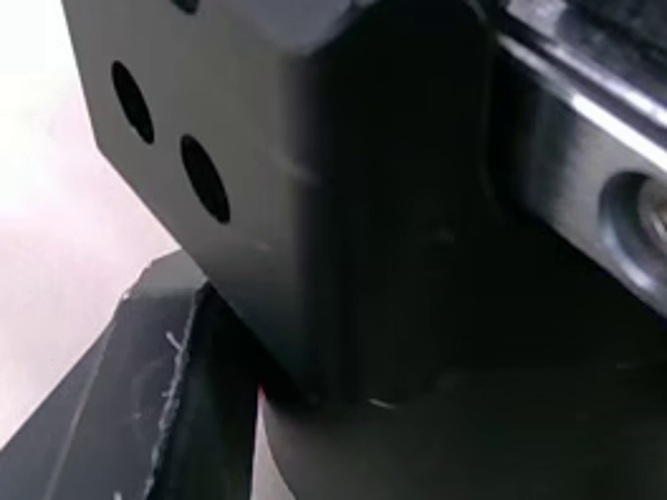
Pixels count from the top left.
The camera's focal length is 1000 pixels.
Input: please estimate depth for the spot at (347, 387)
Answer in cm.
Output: 6.2 cm
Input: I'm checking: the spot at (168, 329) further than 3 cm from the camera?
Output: Yep
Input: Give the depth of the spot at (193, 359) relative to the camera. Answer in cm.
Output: 7.0 cm
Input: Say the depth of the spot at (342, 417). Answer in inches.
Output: 3.0 in
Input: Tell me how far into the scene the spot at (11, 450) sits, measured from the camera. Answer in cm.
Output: 6.7 cm
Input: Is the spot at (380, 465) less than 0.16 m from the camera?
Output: Yep
